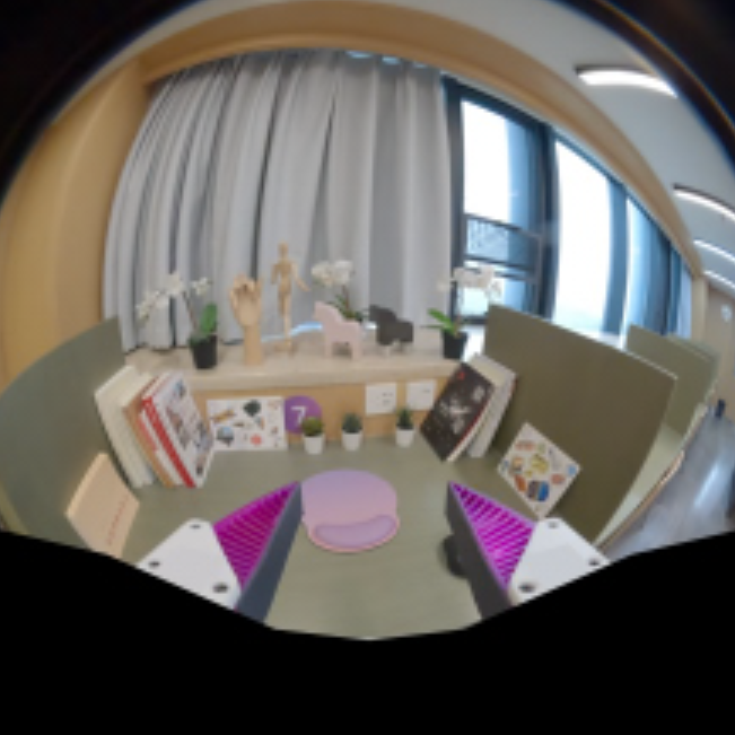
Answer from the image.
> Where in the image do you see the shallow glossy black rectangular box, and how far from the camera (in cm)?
This photo doesn't show any shallow glossy black rectangular box.
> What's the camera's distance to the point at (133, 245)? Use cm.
79.9 cm
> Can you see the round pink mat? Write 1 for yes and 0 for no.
1
